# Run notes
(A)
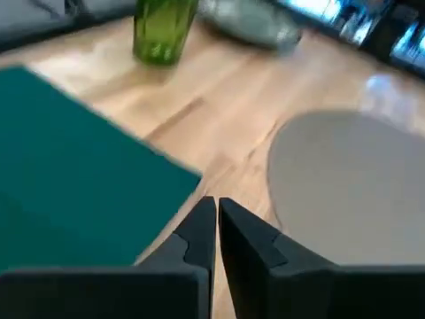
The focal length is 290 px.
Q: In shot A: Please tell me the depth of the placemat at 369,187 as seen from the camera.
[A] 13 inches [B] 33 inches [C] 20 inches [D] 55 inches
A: A
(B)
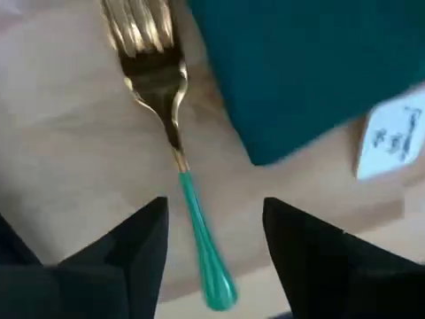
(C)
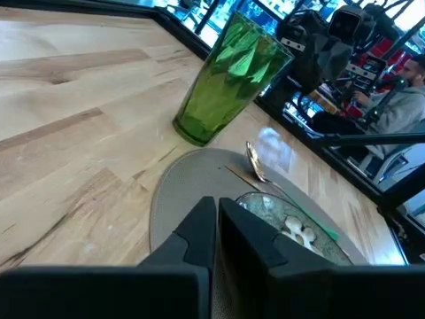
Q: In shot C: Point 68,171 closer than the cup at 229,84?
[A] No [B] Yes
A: B
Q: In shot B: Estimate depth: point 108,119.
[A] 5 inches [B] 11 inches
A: A
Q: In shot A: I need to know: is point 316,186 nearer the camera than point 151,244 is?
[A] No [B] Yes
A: A
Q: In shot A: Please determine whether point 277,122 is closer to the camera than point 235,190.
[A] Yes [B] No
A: B
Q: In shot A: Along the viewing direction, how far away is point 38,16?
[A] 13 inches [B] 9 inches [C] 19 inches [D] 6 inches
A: A
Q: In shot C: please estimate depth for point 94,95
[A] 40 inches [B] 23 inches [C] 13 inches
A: C
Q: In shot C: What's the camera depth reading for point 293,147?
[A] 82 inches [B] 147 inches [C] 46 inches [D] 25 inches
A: D
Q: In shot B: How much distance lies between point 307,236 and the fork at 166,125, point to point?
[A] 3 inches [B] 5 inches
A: A
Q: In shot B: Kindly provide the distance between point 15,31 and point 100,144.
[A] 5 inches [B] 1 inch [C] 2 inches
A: C
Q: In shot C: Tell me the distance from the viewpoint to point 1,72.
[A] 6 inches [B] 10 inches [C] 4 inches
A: B
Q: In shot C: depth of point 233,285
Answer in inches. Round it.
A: 3 inches
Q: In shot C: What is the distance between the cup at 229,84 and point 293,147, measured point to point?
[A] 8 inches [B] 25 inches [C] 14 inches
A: C
